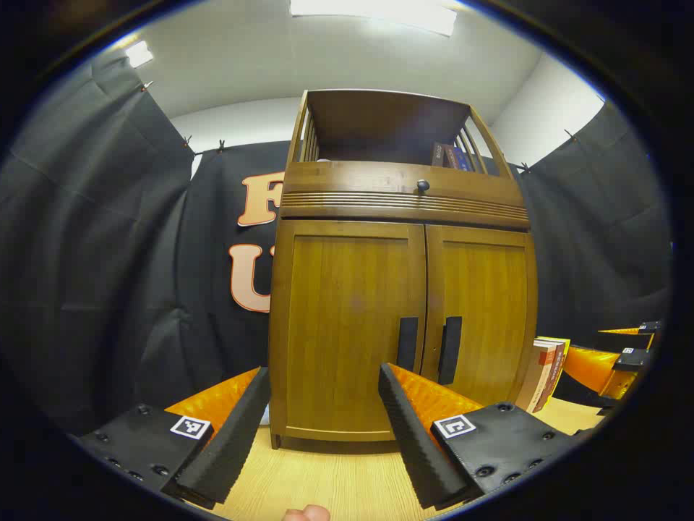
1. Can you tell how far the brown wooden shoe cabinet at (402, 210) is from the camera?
434 mm
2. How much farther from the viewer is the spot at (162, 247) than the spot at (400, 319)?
395 mm
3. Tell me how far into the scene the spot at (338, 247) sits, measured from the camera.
421 mm
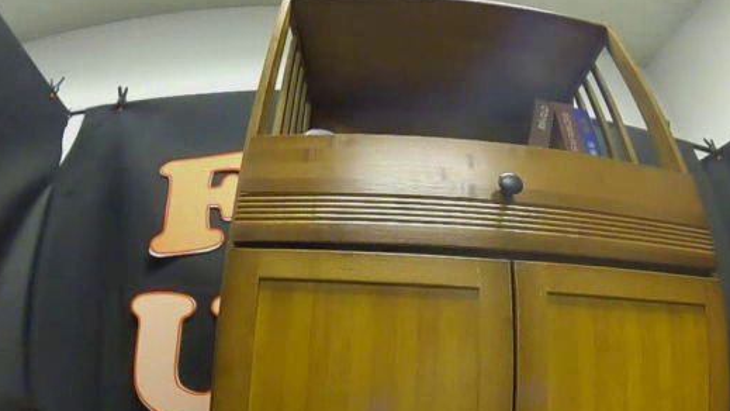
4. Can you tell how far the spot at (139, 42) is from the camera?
2136 mm
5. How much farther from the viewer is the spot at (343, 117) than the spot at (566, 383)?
650 mm
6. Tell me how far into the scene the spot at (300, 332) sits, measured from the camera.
395 mm
